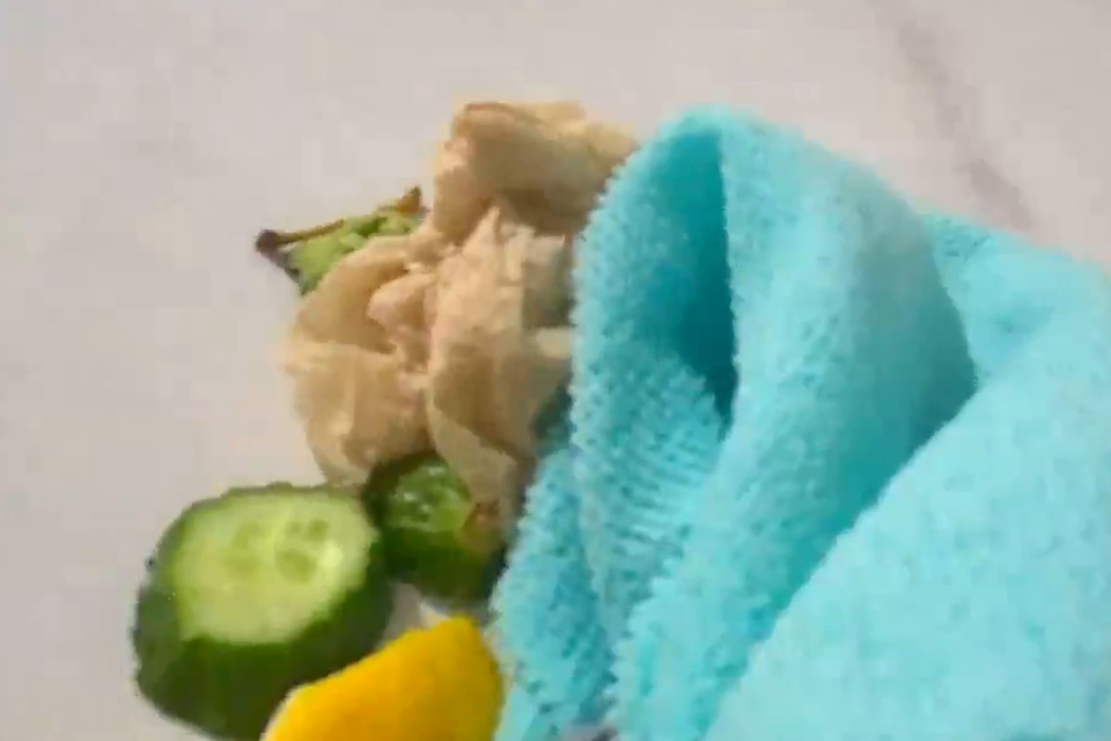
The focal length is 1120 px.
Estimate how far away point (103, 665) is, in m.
0.111
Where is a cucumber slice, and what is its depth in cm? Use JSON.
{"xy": [259, 588], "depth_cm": 11.4}
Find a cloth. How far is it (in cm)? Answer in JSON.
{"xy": [829, 491], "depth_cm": 10.3}
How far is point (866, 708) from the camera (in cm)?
8.7
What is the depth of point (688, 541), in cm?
10.7
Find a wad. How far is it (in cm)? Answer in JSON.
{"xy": [444, 316], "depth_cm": 12.8}
